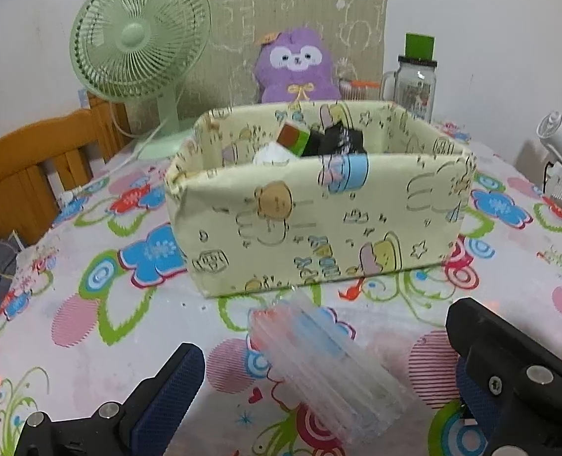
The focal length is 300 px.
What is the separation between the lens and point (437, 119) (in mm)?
582

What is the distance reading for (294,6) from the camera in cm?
48.9

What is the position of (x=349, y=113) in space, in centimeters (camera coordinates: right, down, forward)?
(6.6, -11.7, 28.7)

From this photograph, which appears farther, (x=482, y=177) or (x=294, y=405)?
(x=482, y=177)

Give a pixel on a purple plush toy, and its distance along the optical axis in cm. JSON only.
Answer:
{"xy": [298, 70], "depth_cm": 47.2}

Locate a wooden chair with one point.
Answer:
(19, 171)

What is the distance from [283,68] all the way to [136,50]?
25.0 cm

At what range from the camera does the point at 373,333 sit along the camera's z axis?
179 mm

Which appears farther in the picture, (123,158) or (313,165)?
(123,158)

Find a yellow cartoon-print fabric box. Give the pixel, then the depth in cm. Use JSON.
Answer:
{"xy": [320, 216], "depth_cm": 17.5}

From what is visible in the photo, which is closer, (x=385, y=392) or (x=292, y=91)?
(x=385, y=392)

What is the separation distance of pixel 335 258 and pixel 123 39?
0.399 meters

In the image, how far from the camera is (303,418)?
14.1 cm

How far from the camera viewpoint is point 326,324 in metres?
0.184

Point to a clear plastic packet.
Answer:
(330, 364)

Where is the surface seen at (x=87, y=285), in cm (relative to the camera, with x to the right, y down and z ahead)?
(-18.5, 4.8, 24.1)

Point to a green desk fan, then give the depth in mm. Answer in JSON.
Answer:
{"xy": [142, 38], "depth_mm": 325}

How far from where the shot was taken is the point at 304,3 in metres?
0.486

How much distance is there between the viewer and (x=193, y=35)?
0.361 metres

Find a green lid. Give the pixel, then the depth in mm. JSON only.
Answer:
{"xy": [419, 47], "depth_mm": 421}

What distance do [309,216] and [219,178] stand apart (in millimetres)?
56

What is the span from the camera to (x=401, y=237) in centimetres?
19.5

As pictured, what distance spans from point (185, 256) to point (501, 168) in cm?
45.8
